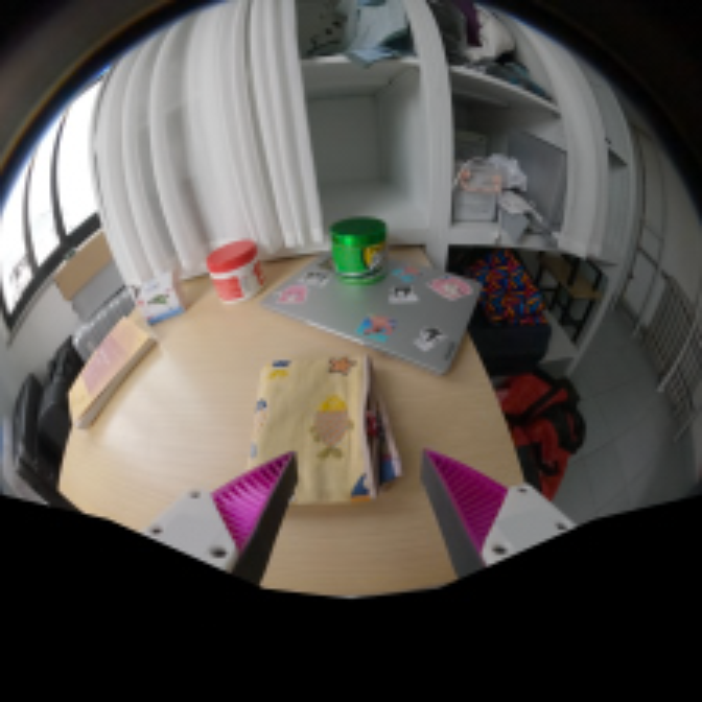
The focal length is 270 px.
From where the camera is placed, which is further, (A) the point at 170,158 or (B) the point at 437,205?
(B) the point at 437,205

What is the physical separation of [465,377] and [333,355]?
16.9 cm

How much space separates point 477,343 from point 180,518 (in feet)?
2.619

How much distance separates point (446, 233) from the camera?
0.533 meters

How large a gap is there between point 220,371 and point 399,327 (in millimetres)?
253

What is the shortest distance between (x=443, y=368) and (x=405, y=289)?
0.161 m

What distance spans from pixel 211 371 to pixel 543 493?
1136 mm

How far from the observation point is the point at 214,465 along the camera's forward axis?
254 mm

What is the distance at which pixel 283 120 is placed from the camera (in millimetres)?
316

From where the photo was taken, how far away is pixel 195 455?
26.2 centimetres

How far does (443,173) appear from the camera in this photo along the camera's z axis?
17.28 inches

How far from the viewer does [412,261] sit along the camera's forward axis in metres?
0.517

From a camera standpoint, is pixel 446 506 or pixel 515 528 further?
pixel 446 506

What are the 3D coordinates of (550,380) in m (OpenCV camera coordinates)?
(0.856, 0.132, 0.949)

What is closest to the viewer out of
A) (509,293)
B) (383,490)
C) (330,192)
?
(383,490)

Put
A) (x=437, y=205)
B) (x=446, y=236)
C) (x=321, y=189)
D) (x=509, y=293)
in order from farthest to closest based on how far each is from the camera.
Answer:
(x=321, y=189) > (x=509, y=293) > (x=446, y=236) > (x=437, y=205)

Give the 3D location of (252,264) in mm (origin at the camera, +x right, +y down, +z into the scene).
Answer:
(-172, -148, 439)

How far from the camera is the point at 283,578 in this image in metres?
0.171

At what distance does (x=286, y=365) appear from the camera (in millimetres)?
334

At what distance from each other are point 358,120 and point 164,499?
4.033 ft

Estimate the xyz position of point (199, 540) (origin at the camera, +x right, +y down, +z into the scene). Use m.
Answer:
(-0.050, 0.062, 0.062)

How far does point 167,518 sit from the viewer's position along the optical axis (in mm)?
68
